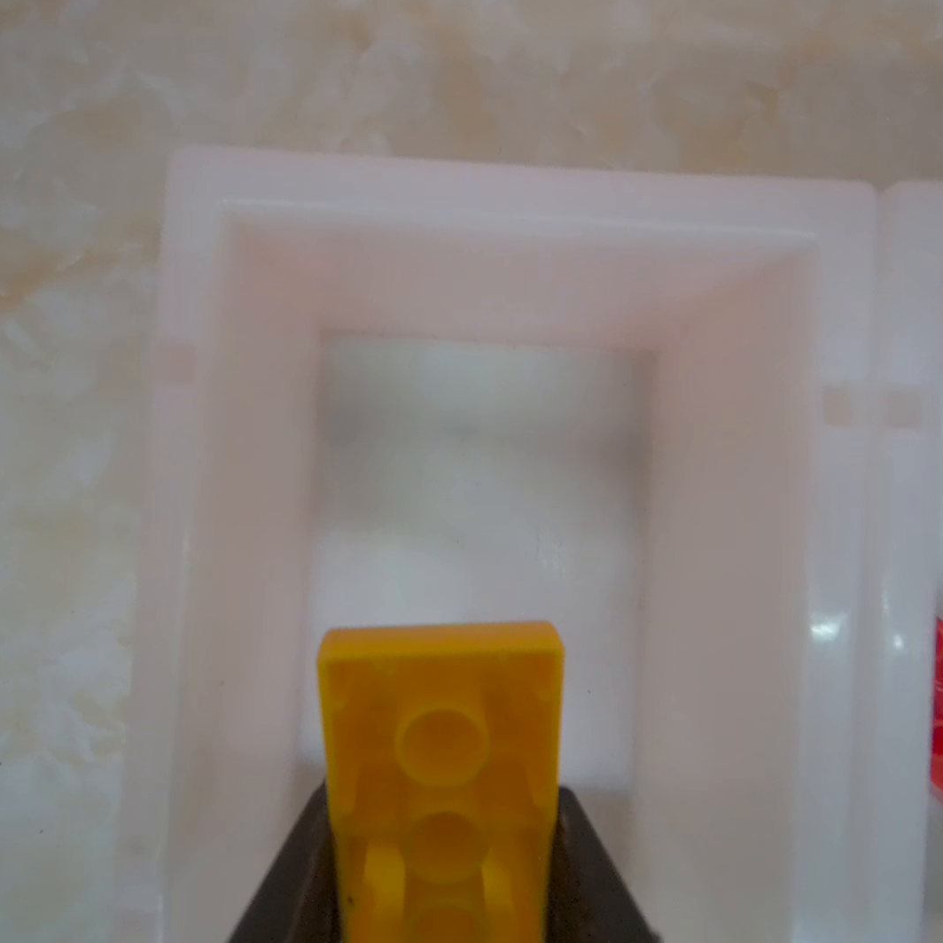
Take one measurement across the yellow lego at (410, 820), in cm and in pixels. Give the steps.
Physical span ≈ 3.1 cm
Edges: (331, 820), (556, 820)
Span in pixels = 556 − 331 = 225 px
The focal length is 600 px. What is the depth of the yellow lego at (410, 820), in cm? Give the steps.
Distance = focal length × physical span ÷ span in pixels = 600 × 3.1 ÷ 225 = 8.3 cm
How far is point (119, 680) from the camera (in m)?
0.179
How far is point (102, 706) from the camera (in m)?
0.179
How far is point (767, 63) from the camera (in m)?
0.178
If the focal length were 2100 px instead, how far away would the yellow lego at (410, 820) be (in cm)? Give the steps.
Distance = focal length × physical span ÷ span in pixels = 2100 × 3.1 ÷ 225 = 28.9 cm
